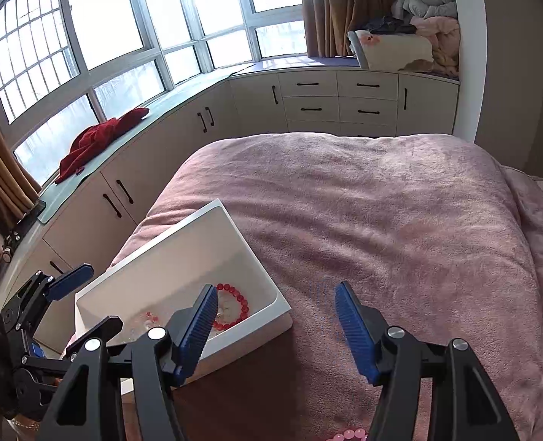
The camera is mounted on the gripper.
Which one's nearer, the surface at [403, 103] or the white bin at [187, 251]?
The white bin at [187, 251] is in front.
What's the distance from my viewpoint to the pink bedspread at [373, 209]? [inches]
Close to 13.9 inches.
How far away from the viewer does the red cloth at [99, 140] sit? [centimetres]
Roughly 85.0 centimetres.
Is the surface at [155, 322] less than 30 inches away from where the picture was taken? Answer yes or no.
Yes.
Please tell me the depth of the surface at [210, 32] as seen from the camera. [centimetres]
165.3 centimetres, roughly.
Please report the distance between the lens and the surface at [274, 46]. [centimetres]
163.0 centimetres, roughly.
